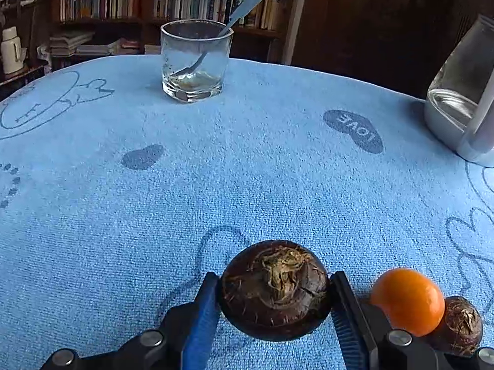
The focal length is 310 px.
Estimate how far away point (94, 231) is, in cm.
16.2
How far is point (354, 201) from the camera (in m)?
0.226
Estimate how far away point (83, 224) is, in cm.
16.3
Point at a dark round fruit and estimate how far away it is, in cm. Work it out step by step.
Pixel: (274, 285)
Edges: (221, 294), (326, 287)
Span in the image = sqrt((326 - 221)^2 + (294 - 287)^2) = 105 px
Real span ≈ 3.9 cm
Depth = focal length * real span / span in the image = 310 * 3.9 / 105 = 11.5 cm
